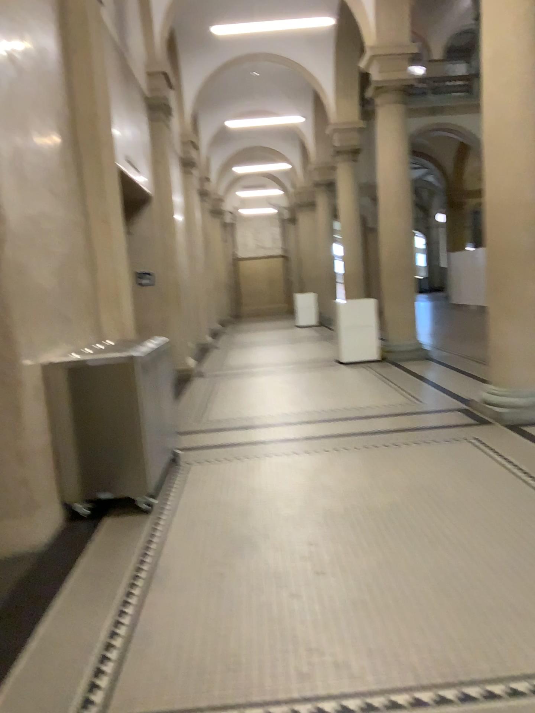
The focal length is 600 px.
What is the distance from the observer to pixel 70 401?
3.61 meters

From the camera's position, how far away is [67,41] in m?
4.57

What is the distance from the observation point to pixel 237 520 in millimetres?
3516

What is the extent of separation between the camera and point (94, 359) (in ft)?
11.8

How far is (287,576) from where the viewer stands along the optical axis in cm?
281

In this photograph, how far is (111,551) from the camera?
3242 millimetres

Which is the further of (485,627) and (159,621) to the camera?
(159,621)

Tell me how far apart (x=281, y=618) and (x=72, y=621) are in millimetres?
905

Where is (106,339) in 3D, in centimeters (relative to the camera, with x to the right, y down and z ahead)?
(-136, -12, 497)

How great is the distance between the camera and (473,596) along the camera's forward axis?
251cm

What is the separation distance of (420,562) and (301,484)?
133 centimetres

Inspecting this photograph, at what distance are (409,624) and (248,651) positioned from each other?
64 centimetres

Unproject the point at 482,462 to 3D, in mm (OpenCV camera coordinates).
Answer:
(1504, 761, 4199)

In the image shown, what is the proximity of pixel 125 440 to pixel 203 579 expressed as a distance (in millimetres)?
1126

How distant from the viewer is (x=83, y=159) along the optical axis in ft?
15.7

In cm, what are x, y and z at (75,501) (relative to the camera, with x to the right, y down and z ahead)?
(-119, 90, 366)

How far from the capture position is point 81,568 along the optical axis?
121 inches

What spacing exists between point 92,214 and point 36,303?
154 cm

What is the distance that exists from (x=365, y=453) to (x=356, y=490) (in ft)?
2.65
